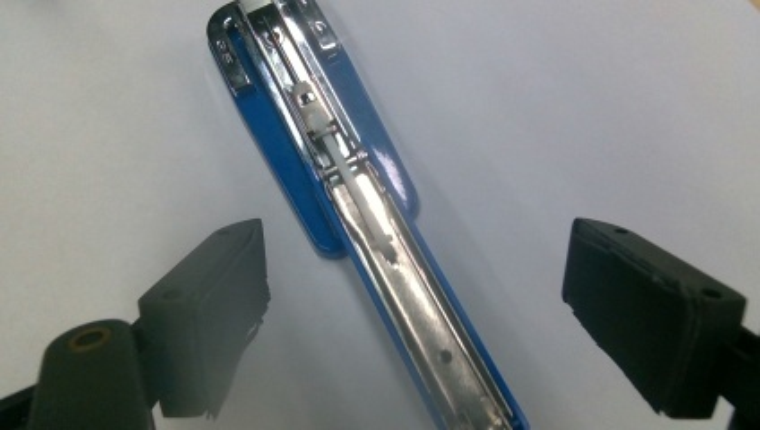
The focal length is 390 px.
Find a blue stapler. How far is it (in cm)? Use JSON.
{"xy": [300, 94], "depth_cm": 15.5}
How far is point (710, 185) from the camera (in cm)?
16.8
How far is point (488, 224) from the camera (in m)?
0.166
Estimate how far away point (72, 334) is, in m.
0.061
